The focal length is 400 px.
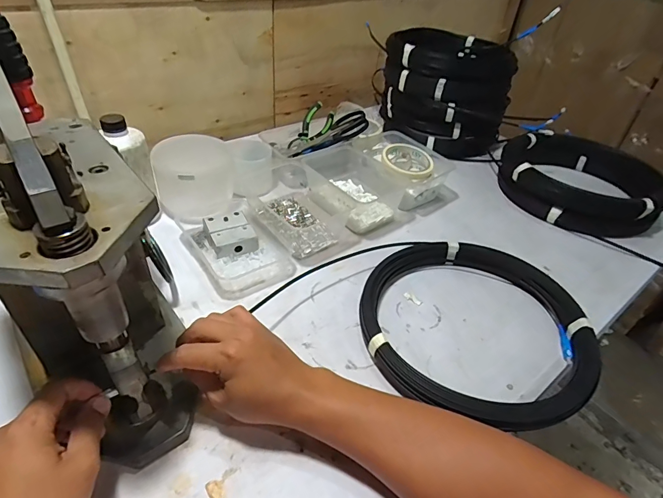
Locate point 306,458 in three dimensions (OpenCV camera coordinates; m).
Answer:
(-0.024, 0.199, 0.379)

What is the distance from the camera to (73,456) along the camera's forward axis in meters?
0.297

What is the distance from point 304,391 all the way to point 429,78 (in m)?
0.662

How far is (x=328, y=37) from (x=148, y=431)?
0.943 meters

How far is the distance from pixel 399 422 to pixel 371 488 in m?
0.070

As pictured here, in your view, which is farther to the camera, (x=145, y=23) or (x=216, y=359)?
(x=145, y=23)

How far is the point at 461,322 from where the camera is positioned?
521 mm

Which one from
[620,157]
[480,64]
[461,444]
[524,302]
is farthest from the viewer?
[480,64]

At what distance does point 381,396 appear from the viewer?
1.214ft

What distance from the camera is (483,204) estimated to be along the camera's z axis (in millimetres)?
756

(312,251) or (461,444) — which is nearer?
(461,444)

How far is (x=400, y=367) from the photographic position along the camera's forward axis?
0.426 metres

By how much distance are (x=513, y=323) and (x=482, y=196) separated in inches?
12.95

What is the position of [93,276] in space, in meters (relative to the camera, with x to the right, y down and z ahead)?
(-0.153, 0.018, 0.256)

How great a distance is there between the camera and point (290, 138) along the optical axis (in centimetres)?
79.4

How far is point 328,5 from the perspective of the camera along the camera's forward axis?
947 mm

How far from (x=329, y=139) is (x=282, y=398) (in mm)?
522

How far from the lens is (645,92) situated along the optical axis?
1148 mm

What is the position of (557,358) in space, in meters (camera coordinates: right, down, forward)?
(0.274, 0.132, 0.485)

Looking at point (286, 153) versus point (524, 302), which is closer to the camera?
point (524, 302)

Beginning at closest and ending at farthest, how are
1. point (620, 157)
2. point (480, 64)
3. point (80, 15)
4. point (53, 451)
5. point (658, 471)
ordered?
point (53, 451) → point (80, 15) → point (620, 157) → point (480, 64) → point (658, 471)

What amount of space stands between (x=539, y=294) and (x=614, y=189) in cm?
45.9

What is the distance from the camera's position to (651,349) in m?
1.397
